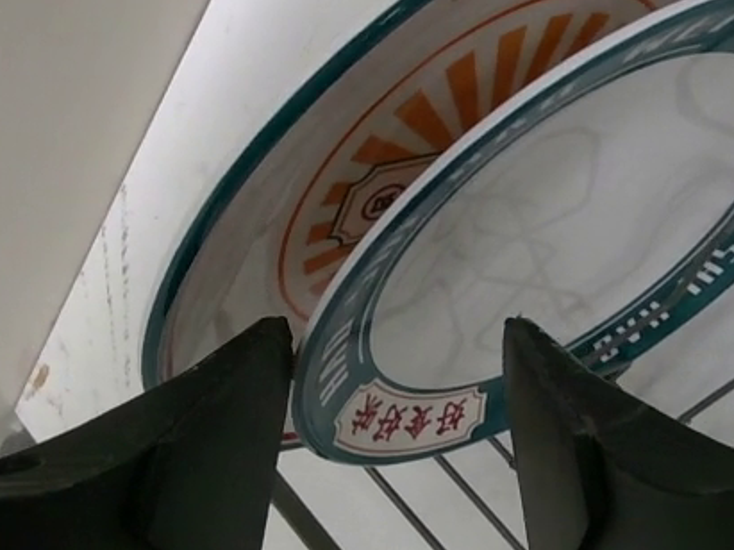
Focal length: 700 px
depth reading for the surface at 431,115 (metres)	0.15
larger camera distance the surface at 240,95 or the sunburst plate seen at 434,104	surface at 240,95
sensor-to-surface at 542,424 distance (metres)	0.10
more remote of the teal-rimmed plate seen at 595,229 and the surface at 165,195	surface at 165,195
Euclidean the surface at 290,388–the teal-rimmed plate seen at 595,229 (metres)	0.10
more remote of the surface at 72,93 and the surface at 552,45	surface at 72,93
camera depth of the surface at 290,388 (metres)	0.14
